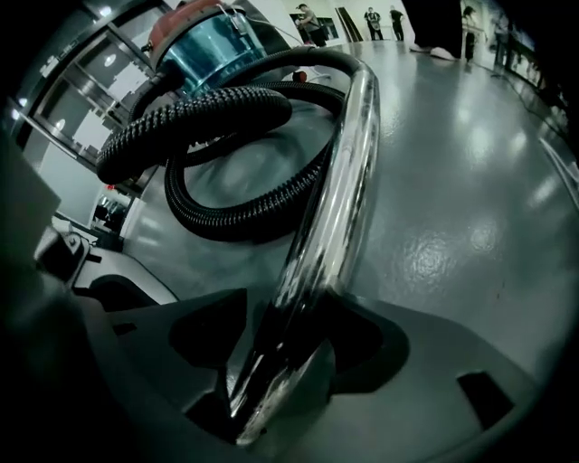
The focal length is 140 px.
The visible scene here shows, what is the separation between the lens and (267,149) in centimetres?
23.3

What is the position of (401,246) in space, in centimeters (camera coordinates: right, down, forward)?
(10.5, 1.8, 10.2)

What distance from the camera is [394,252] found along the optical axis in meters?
0.103

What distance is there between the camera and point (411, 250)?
0.317 ft

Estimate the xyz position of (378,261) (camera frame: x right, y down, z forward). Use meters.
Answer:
(0.083, 0.032, 0.107)

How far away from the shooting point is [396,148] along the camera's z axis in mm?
131

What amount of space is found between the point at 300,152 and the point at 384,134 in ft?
0.416

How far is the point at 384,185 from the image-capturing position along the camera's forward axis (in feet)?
0.410

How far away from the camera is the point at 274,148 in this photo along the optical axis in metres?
0.226

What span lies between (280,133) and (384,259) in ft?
0.873

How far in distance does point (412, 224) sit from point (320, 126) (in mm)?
208

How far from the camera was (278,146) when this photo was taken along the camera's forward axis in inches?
8.82

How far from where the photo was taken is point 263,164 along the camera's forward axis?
22.3 centimetres
